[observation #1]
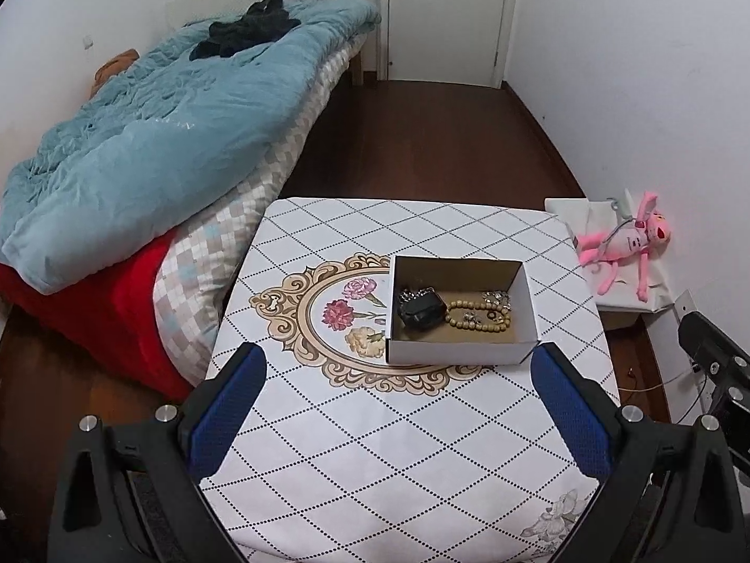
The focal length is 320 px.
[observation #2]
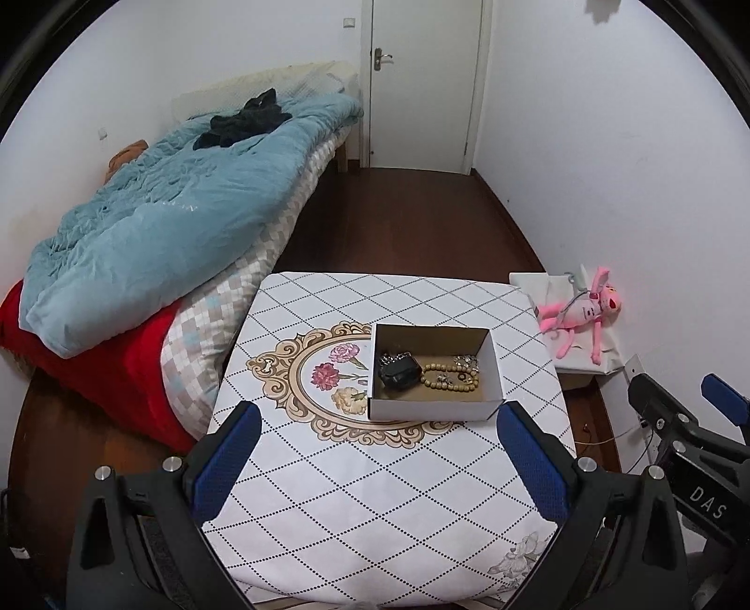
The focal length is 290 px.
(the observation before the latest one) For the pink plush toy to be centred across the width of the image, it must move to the left.
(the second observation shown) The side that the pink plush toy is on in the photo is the right.
